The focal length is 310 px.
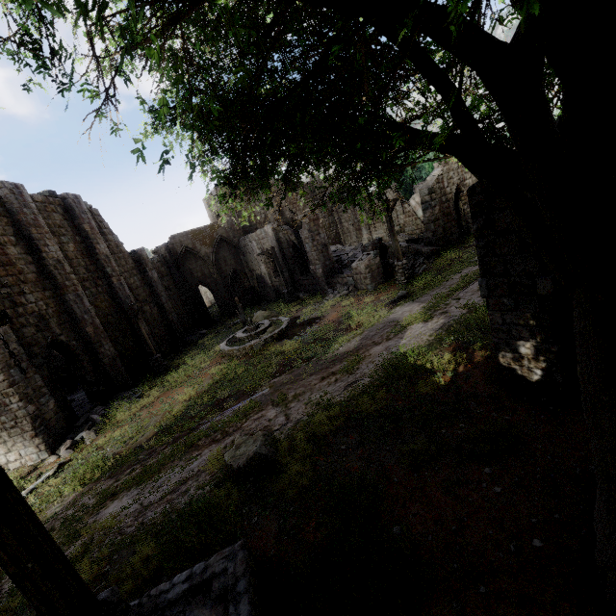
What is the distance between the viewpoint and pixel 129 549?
6766 mm

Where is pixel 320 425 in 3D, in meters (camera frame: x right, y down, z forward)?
(0.31, 3.06, 8.00)

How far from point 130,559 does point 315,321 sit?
1227cm

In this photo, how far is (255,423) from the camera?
31.2ft

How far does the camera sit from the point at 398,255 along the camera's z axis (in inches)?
696

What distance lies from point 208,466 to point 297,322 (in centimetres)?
1070

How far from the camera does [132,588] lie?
5.72 meters

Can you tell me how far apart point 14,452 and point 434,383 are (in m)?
17.3

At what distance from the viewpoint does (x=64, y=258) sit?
56.1ft

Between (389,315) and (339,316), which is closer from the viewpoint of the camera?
(389,315)

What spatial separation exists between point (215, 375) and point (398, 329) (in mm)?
8837

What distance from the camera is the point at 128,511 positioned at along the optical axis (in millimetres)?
7789

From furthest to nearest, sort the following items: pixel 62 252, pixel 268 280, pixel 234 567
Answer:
pixel 268 280, pixel 62 252, pixel 234 567

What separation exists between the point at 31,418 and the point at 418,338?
617 inches

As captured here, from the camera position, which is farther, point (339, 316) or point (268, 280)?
point (268, 280)

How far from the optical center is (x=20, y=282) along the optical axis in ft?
47.8

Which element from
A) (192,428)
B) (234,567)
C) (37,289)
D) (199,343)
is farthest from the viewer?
(199,343)

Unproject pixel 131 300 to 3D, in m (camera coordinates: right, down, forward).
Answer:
(-12.53, -0.51, 21.86)

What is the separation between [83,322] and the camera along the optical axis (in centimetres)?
1691

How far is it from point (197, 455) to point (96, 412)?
377 inches

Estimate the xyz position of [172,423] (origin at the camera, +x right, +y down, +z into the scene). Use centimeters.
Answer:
(-505, 433, 1151)

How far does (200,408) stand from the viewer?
12.0 meters

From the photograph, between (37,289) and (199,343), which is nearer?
(37,289)
